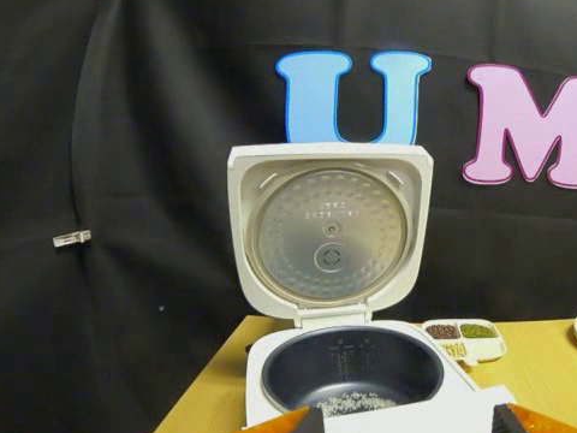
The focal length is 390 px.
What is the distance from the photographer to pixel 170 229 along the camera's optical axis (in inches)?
35.77

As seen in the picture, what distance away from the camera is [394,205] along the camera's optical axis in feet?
1.462

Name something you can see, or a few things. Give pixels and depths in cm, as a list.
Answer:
- white open rice cooker (375,421): 25.3 cm
- light wooden bench (555,374): 48.1 cm

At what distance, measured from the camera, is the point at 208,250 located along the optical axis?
905mm

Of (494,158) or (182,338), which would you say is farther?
(182,338)

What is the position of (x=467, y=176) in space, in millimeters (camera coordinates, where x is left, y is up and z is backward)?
(-373, 102, -746)

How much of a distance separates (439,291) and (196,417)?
1.978 feet

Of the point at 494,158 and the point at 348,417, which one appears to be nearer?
the point at 348,417

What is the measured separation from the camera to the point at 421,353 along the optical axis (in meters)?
0.412

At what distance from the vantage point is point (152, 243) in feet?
3.009

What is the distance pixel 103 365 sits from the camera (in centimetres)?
87.5

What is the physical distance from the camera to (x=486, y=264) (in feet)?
2.531

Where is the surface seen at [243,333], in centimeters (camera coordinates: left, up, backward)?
(10.8, -28.1, -79.5)

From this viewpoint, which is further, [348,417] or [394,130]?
[394,130]

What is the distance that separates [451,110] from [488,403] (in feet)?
2.212

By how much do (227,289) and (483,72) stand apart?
815 mm

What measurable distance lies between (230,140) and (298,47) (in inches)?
10.74

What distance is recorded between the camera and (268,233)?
1.504 ft
